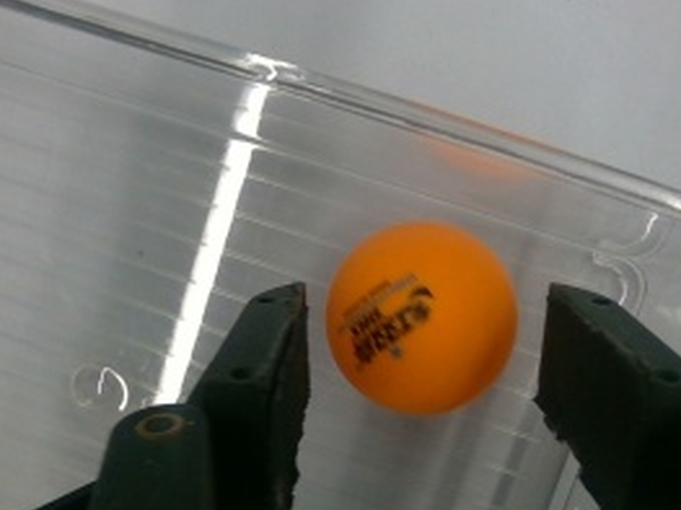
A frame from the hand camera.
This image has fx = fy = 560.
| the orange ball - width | 1.3in |
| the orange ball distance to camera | 3.5in |
